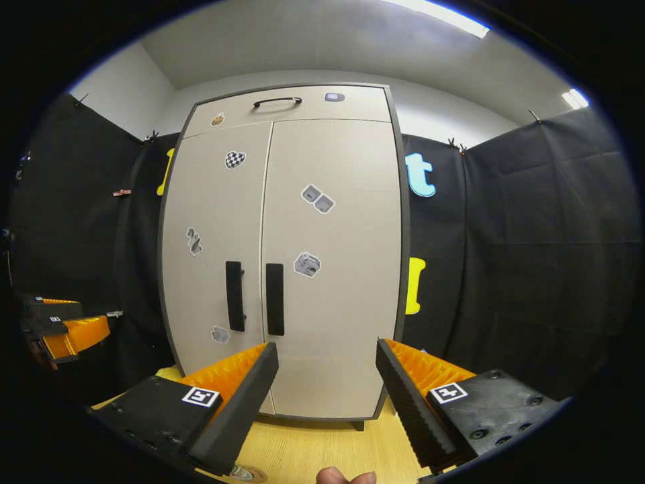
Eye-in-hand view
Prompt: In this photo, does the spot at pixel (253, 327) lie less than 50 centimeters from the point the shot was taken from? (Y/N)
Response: Y

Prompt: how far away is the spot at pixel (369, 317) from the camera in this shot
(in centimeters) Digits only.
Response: 36.2

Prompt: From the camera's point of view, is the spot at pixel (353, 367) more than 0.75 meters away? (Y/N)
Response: N

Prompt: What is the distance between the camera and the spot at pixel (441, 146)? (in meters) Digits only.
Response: 1.096

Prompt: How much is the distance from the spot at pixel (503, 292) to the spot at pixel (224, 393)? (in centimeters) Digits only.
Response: 110.2

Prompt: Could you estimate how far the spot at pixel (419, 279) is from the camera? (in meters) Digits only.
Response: 0.996

